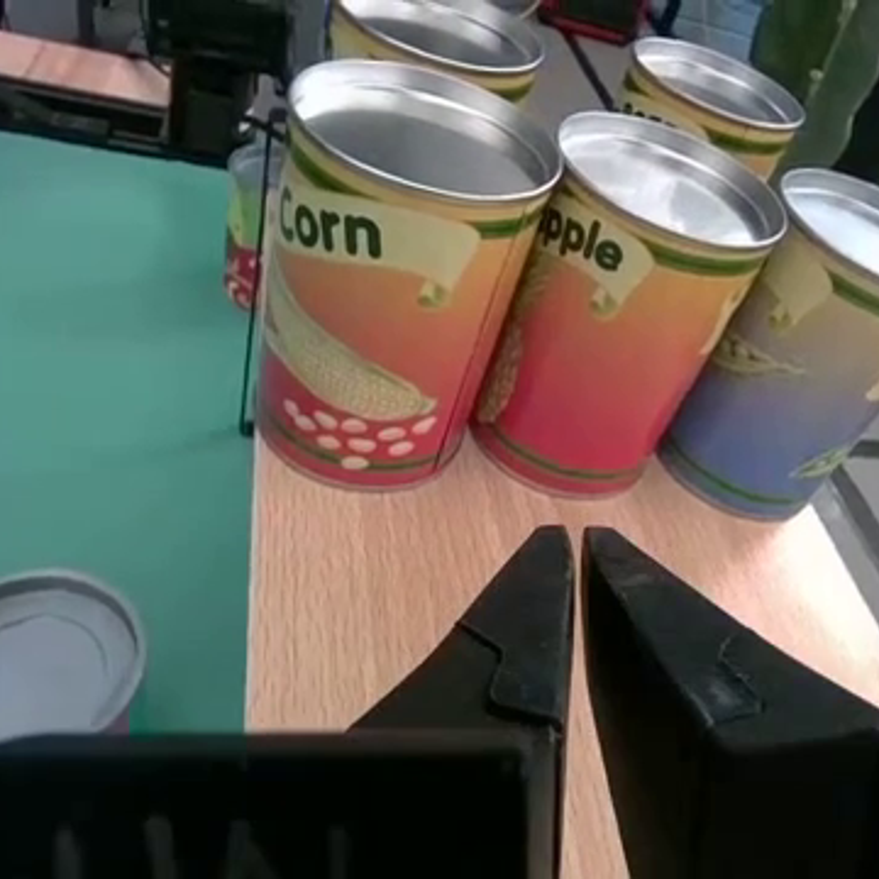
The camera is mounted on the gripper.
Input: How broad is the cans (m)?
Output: 0.06 m
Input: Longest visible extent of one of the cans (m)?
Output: 0.11 m
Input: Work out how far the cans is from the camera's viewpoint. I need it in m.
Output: 0.18 m
